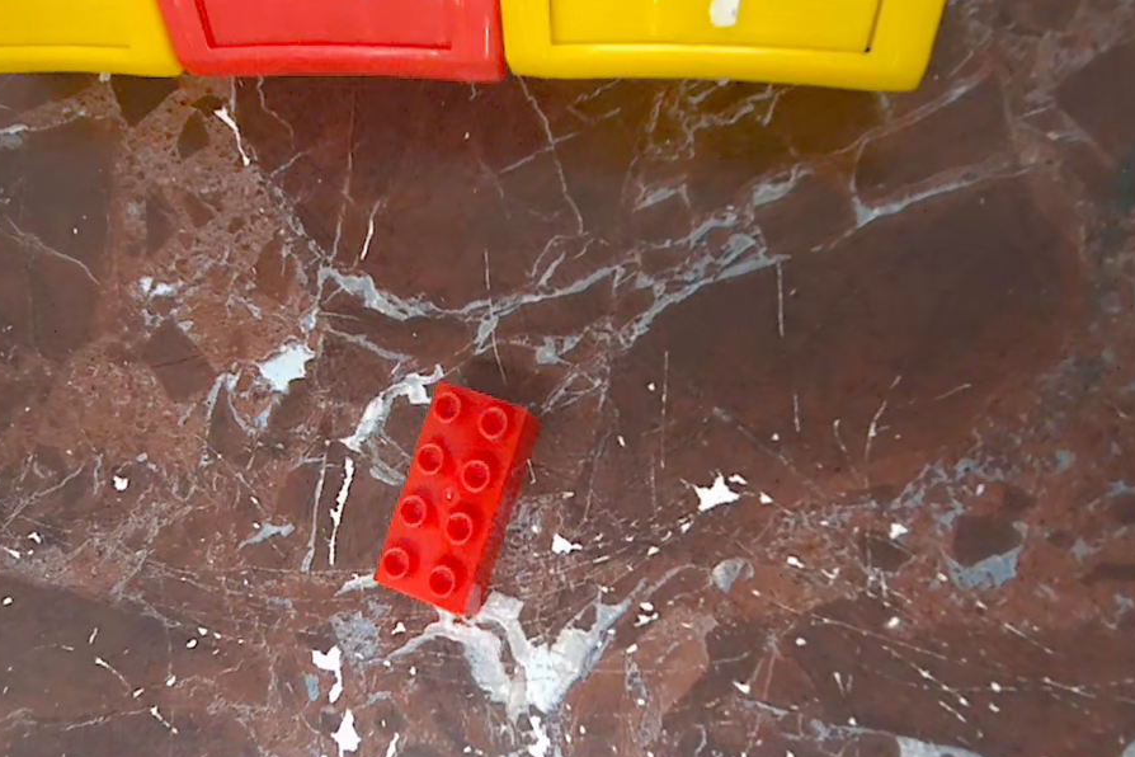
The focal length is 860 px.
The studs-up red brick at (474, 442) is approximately 34 millimeters in width.
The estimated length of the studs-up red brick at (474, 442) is 62 millimeters.
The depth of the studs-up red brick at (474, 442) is 270 millimeters.
